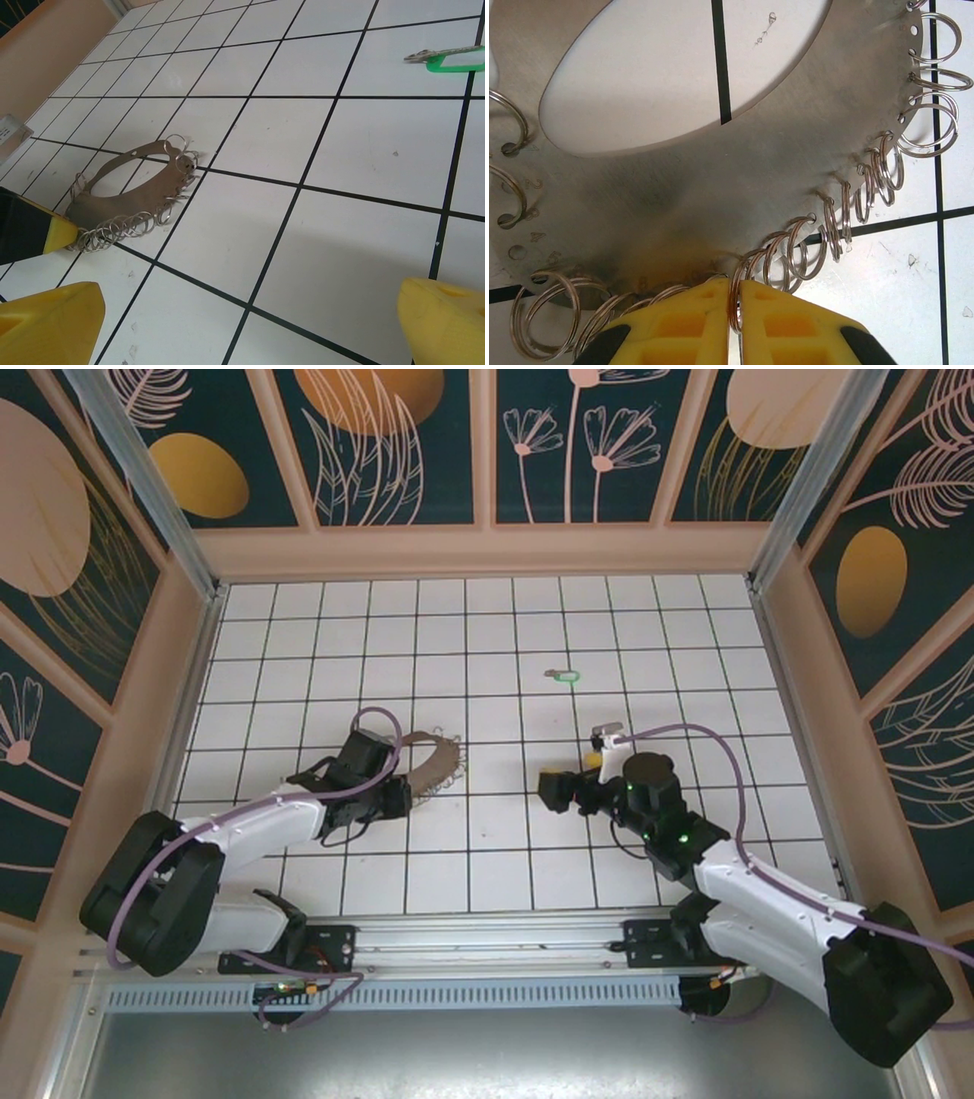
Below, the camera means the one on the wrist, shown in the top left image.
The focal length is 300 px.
How far should the end effector advance along its axis to be level with the key at <447, 59>? about 19.9 centimeters
Please state the horizontal and vertical adjustment that aligns the gripper's axis with the key at <447, 59>. 16.7 centimeters right; 5.6 centimeters up
